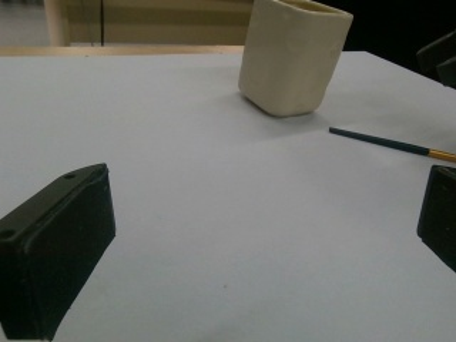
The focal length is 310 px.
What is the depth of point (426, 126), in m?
0.40
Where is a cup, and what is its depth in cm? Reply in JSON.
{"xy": [291, 59], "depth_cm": 29.3}
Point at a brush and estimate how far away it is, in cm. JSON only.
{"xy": [396, 147], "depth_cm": 33.1}
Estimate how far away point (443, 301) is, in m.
0.18
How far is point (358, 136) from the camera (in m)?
0.33
